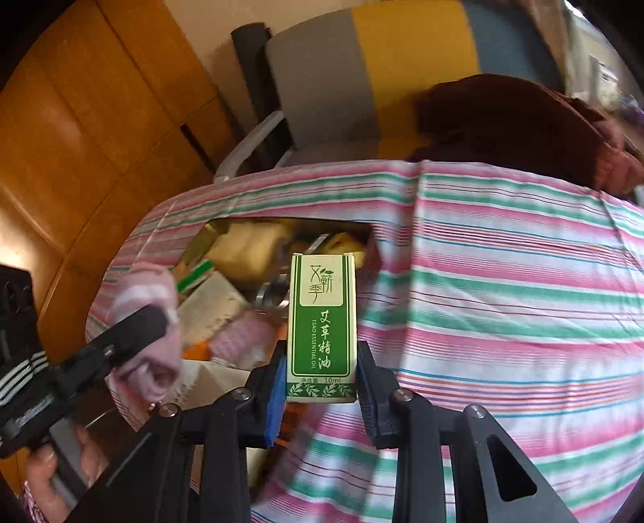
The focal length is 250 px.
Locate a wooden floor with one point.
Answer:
(80, 141)

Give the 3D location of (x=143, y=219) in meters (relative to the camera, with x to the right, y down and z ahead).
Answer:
(-0.619, -0.216, 0.684)

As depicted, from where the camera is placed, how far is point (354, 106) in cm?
71.1

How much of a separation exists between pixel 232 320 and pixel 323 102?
865 millimetres

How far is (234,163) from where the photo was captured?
0.67 m

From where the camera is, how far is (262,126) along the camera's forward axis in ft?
2.53

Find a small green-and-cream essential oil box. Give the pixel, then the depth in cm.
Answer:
[322, 326], 10.6 cm

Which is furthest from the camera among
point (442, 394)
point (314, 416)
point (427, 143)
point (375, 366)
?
point (427, 143)

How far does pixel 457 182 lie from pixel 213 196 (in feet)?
1.65

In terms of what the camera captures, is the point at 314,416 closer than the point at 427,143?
Yes

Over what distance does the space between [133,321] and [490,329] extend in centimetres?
27.1

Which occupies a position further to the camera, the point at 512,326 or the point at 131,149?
the point at 131,149

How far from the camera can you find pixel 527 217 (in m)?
0.23

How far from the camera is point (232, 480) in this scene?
0.04 metres

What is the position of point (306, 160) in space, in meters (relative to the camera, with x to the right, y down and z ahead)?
(-0.054, -0.456, 0.850)

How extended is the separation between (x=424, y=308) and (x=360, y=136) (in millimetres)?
810

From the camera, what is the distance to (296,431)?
200mm

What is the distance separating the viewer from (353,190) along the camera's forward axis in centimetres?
34.8

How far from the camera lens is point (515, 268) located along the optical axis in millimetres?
207

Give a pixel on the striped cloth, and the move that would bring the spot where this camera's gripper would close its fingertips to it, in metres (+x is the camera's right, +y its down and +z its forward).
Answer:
(503, 281), offset (0.189, -0.036, 0.076)
